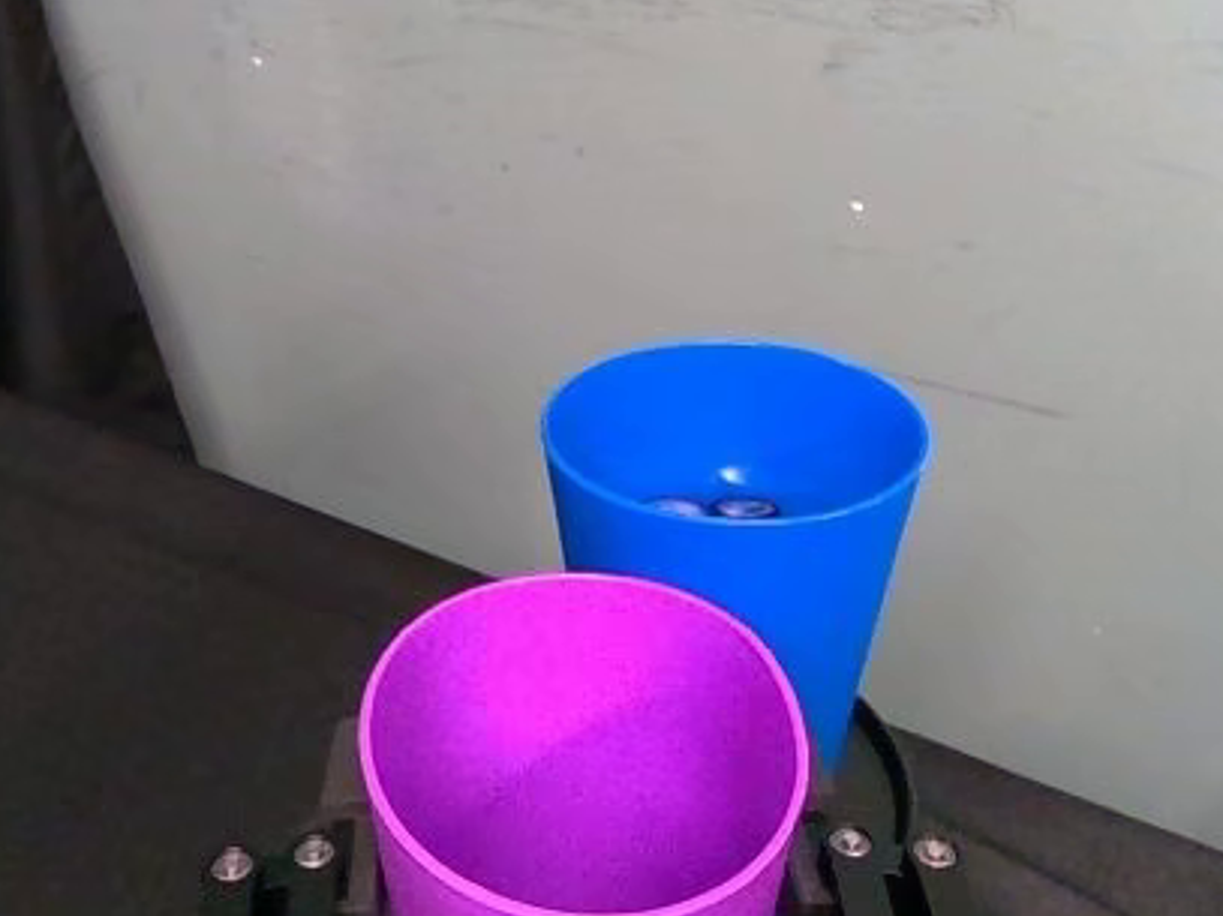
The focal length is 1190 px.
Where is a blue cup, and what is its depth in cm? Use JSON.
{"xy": [683, 433], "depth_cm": 24.6}
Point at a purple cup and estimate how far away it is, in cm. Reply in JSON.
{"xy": [584, 746], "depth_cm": 14.9}
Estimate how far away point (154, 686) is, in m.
0.406
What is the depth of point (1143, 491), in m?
0.560
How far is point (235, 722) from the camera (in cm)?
38.8
